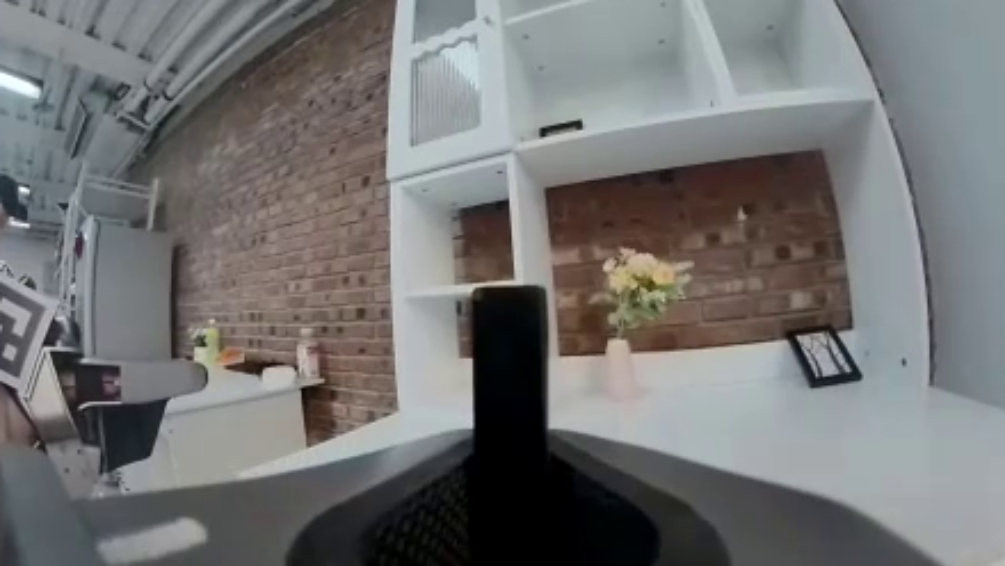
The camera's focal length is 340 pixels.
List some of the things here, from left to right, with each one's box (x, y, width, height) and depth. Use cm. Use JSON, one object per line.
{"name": "yellow flower bouquet", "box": [592, 249, 100, 89], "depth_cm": 61.8}
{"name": "pink vase", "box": [605, 338, 35, 64], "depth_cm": 63.5}

